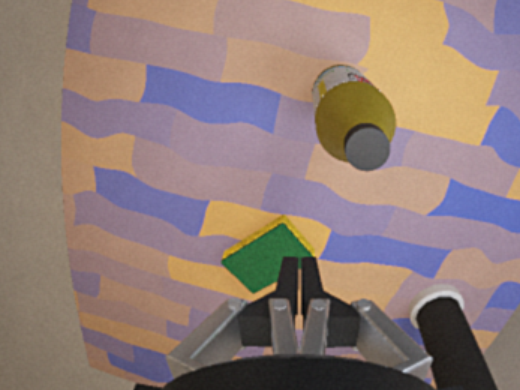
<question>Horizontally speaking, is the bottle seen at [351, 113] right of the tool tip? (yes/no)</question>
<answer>Yes.</answer>
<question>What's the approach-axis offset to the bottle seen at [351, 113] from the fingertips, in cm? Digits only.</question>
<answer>13.4</answer>
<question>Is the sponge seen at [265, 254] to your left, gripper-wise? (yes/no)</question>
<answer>Yes.</answer>
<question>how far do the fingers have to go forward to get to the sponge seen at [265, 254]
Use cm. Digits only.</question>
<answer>26.9</answer>
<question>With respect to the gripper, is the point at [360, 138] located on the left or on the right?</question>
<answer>right</answer>
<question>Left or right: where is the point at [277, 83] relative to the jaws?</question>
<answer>left</answer>
